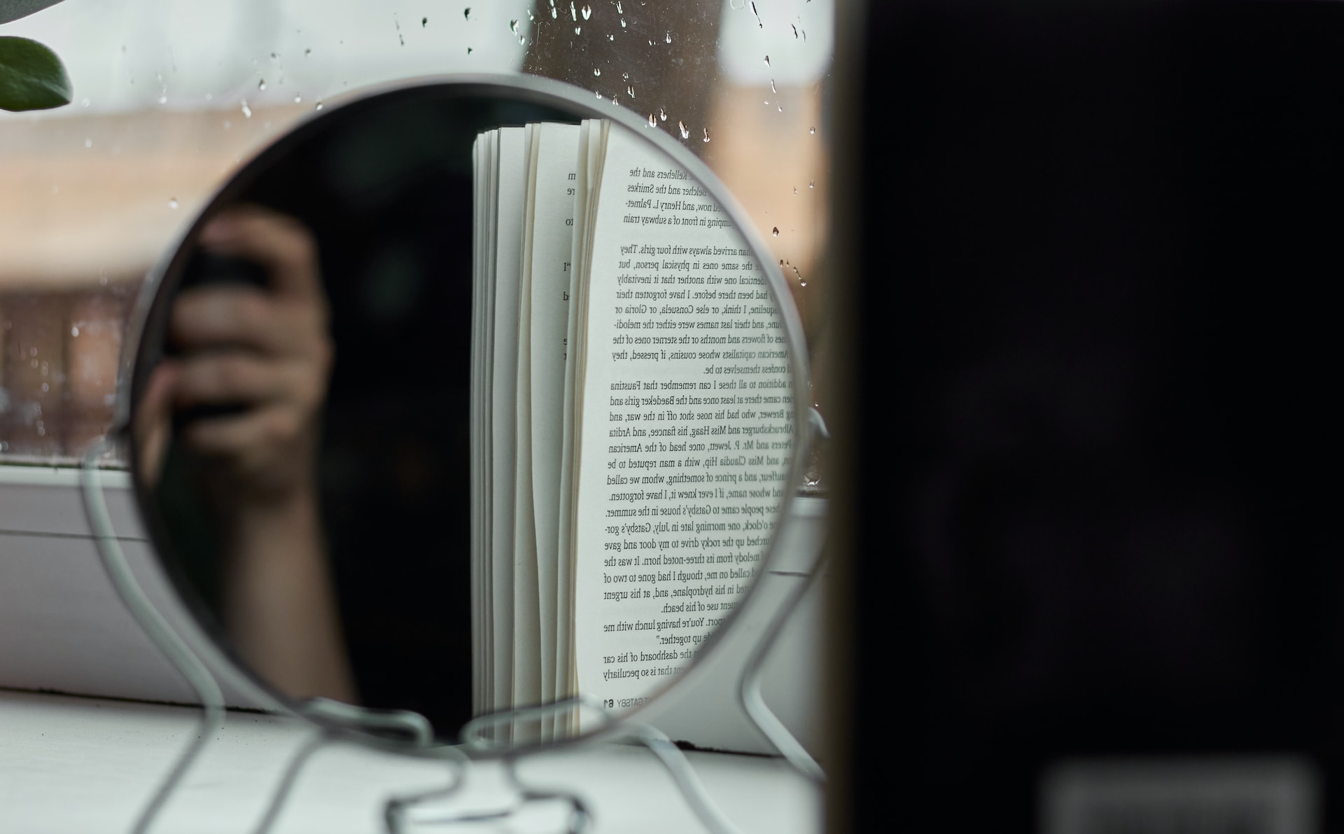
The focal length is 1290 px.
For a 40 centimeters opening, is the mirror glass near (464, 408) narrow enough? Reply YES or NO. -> YES
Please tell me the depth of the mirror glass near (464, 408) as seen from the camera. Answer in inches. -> Its depth is about 12.5 inches.
